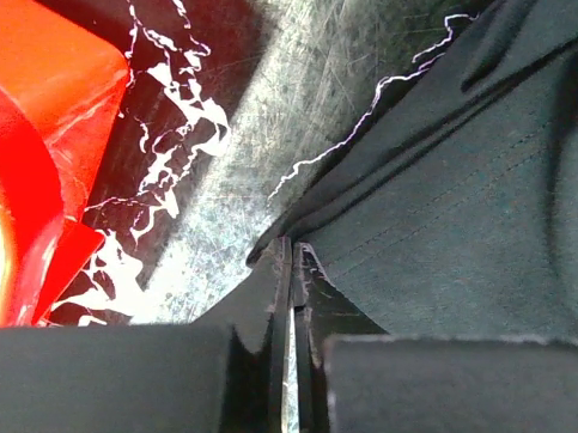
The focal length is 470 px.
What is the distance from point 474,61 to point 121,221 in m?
0.121

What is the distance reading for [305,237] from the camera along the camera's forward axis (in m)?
0.150

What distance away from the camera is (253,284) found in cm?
10.5

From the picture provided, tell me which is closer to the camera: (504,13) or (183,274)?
(504,13)

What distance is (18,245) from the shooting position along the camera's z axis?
0.067 meters

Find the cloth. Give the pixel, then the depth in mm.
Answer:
(512, 144), 122 mm

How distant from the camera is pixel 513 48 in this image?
0.107m

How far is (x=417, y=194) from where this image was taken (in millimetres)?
135

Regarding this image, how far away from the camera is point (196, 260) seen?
0.541ft

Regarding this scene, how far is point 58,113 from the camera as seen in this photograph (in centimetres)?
9.6

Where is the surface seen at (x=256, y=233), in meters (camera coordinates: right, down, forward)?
(-0.011, 0.006, 0.155)

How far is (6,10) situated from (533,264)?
0.157 m

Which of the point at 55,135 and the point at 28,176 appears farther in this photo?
the point at 55,135

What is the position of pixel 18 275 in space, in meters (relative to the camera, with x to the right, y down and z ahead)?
(-0.041, 0.009, 0.071)

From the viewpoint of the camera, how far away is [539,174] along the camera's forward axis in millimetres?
124

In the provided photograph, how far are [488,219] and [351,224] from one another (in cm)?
4.0

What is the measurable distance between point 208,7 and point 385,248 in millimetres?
87

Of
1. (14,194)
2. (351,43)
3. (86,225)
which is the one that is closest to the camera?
(14,194)
